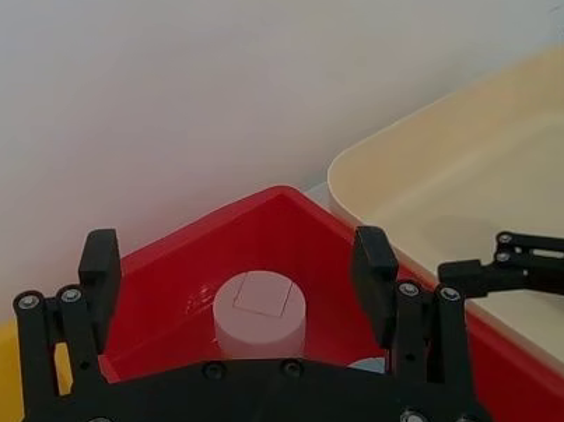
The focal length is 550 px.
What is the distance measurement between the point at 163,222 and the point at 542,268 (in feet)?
0.87

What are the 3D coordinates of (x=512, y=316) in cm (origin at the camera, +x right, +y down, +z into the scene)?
(15.7, 7.2, 39.4)

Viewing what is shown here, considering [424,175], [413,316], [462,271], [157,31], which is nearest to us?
[413,316]

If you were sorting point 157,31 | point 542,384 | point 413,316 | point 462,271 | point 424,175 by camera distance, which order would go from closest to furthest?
point 413,316 < point 462,271 < point 542,384 < point 157,31 < point 424,175

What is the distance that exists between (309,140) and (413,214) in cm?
10.6

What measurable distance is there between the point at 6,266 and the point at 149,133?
0.12m

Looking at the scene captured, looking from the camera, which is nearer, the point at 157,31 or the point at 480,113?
the point at 157,31

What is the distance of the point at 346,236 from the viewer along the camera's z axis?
34.9 cm

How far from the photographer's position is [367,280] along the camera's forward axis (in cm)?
16.3

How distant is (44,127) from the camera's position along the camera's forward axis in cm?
30.9

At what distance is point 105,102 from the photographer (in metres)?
0.33

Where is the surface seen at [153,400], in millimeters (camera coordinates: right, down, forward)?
(-26, 38, 109)

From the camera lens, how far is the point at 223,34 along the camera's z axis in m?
0.36

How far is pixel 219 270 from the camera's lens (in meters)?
0.38

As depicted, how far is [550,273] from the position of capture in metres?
0.21

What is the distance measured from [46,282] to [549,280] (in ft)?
0.97

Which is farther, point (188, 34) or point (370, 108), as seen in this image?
point (370, 108)

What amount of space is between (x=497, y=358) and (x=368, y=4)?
0.29 metres

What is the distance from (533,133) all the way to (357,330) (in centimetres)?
30.4

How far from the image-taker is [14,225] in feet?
1.07

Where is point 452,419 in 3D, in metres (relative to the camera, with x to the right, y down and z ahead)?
(0.032, 0.039, 0.108)

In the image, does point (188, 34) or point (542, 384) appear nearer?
point (542, 384)

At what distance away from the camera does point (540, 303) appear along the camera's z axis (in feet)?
1.32
